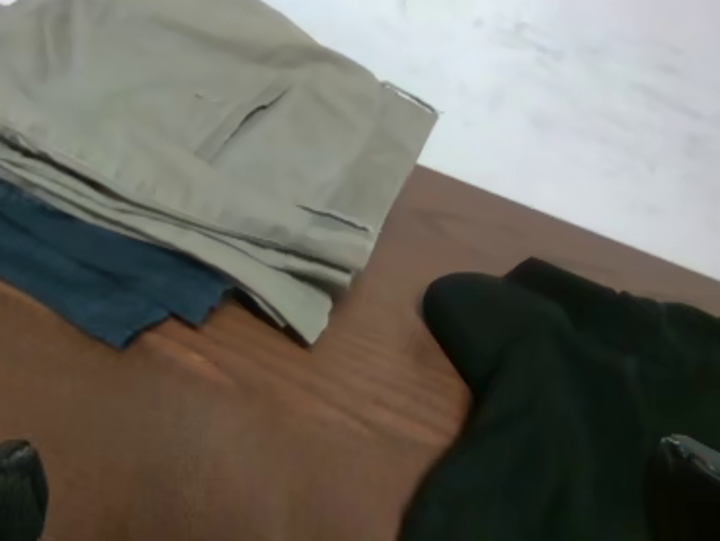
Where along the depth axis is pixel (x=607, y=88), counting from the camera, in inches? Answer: 21.2 inches.
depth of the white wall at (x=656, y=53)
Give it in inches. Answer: 20.4 inches.
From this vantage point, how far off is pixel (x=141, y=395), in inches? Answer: 11.2 inches.
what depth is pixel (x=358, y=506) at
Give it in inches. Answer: 11.1 inches.
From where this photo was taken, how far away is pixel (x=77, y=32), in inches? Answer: 15.1 inches.
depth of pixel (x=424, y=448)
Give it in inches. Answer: 12.7 inches.
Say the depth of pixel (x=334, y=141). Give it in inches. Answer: 16.5 inches.
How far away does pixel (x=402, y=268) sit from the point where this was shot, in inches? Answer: 17.5 inches.
